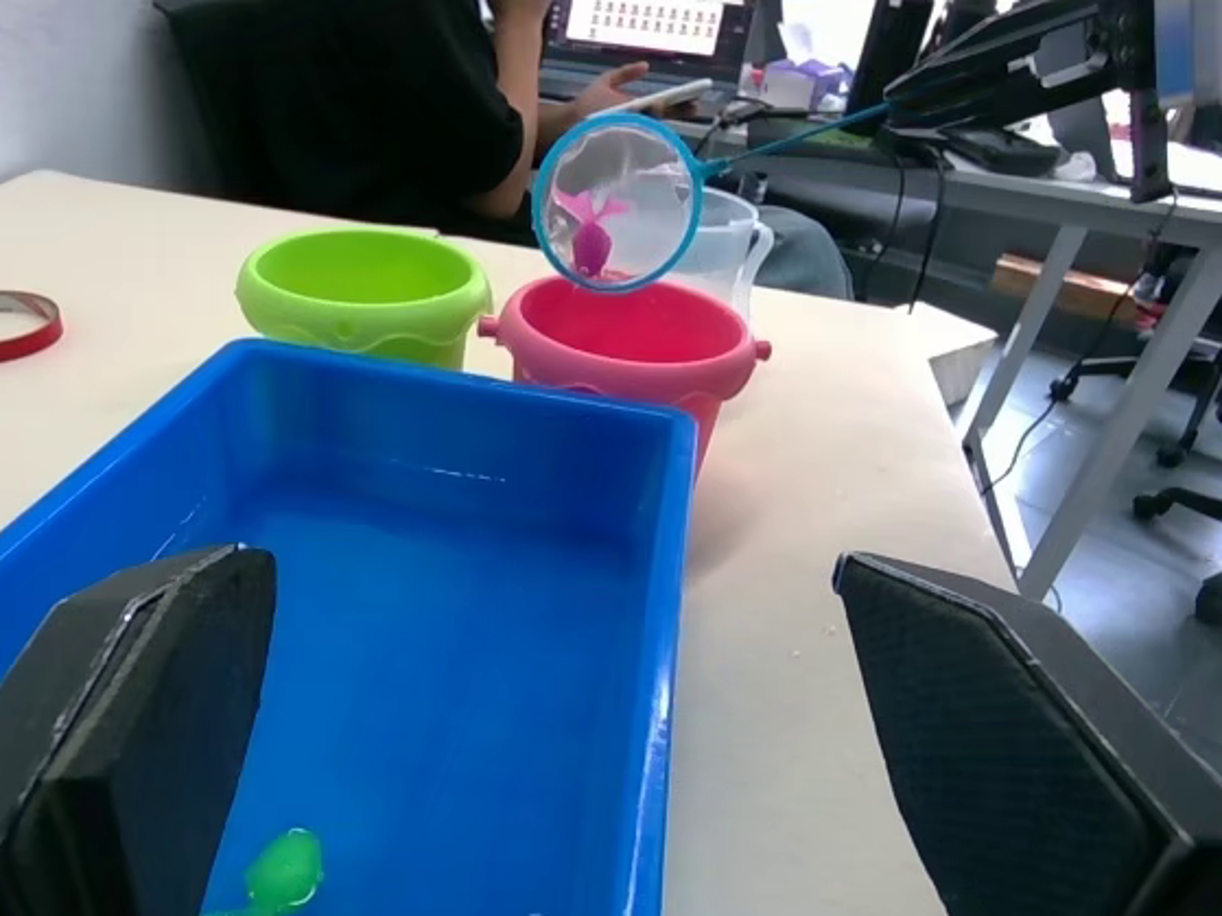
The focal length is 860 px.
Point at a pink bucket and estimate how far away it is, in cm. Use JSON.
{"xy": [663, 344], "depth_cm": 44.3}
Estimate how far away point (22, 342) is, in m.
0.516
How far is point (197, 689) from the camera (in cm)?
7.2
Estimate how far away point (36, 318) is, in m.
0.566
